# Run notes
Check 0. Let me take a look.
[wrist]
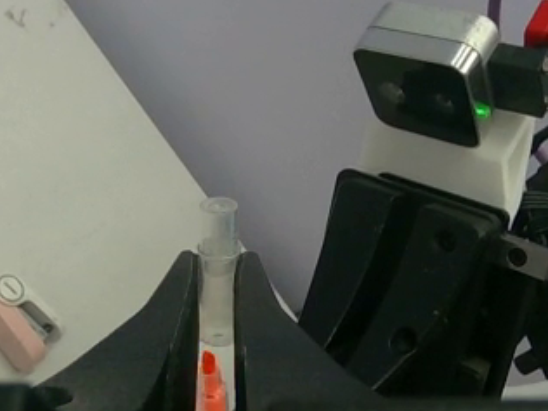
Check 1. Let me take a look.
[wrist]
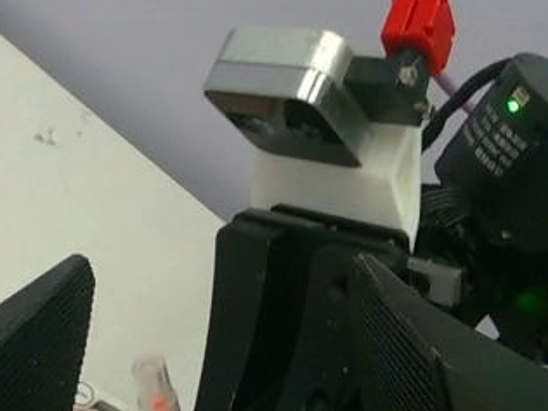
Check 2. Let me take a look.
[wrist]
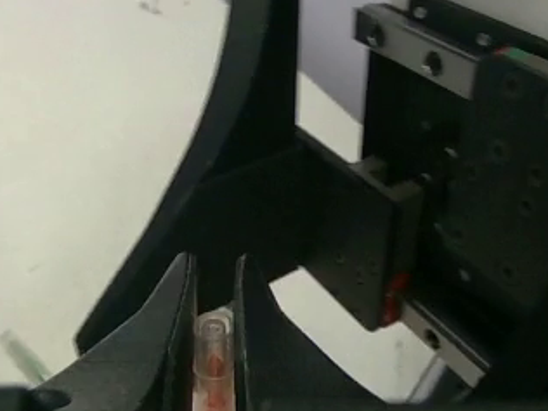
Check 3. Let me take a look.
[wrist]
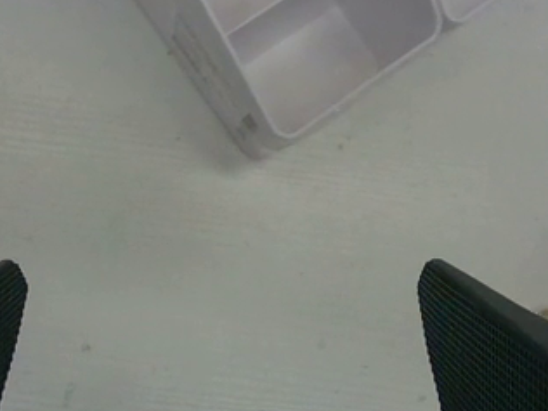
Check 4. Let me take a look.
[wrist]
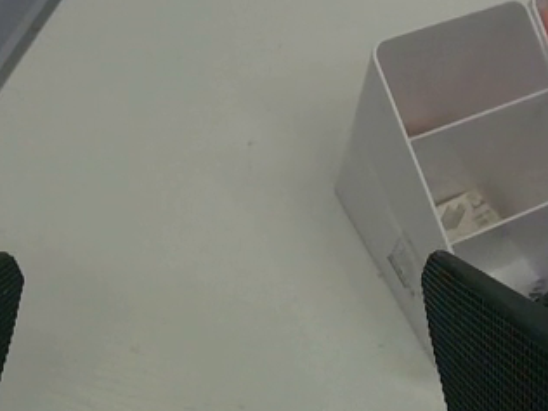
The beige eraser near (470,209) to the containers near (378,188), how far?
approximately 8.4 cm
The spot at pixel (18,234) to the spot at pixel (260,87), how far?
approximately 19.5 cm
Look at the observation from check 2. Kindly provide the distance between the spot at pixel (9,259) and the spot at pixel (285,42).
approximately 36.4 cm
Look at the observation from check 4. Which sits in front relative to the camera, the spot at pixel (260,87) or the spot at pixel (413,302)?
the spot at pixel (413,302)
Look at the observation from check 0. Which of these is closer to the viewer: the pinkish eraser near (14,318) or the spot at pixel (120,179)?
the pinkish eraser near (14,318)
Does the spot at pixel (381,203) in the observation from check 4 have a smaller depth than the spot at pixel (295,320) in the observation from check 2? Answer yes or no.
yes
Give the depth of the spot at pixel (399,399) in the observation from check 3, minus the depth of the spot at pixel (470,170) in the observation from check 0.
12.7 cm
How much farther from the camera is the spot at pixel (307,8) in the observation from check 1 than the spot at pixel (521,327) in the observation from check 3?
62.5 cm
